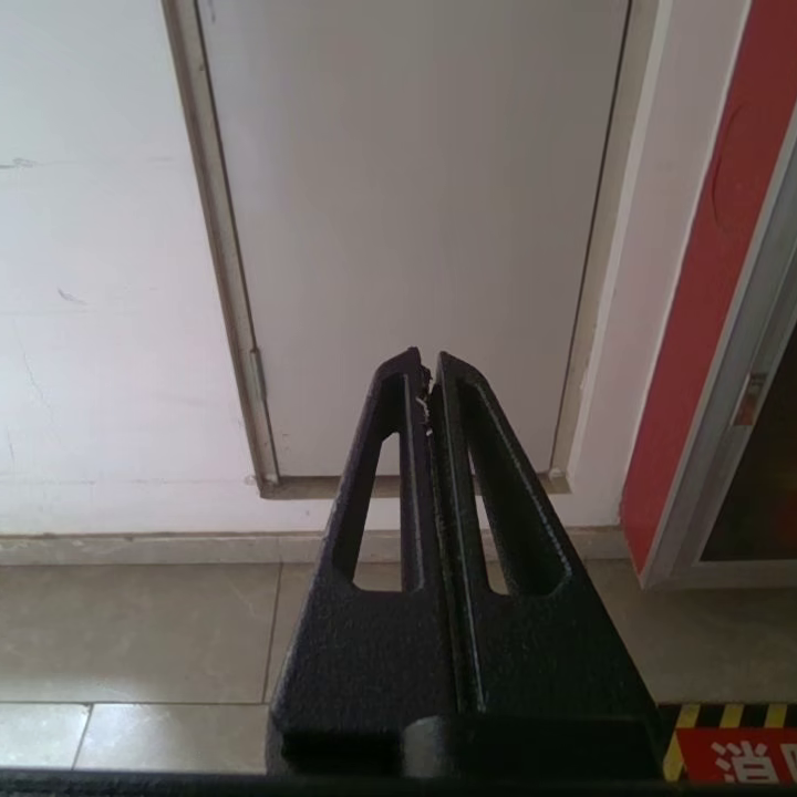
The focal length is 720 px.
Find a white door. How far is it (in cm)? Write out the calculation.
Pixel: (405, 221)
Edges: (238, 237), (587, 237)
Span in the image = 587 - 238 = 349 px
Real span ≈ 49.4 cm
Depth = focal length * real span / span in the image = 720 * 49.4 / 349 = 101.9 cm
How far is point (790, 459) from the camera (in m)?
0.987
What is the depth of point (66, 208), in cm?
97.3
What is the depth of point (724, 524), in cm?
107.7
